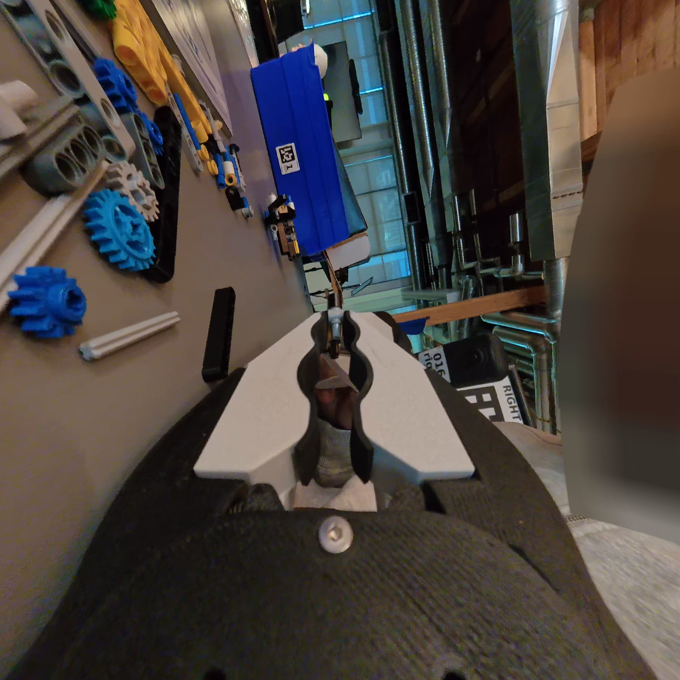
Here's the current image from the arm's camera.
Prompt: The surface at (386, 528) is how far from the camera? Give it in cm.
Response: 5.1

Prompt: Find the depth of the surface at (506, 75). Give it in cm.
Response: 312.9

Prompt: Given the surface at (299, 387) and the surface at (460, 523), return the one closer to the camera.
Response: surface at (460, 523)

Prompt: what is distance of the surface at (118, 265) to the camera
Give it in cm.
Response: 8.4

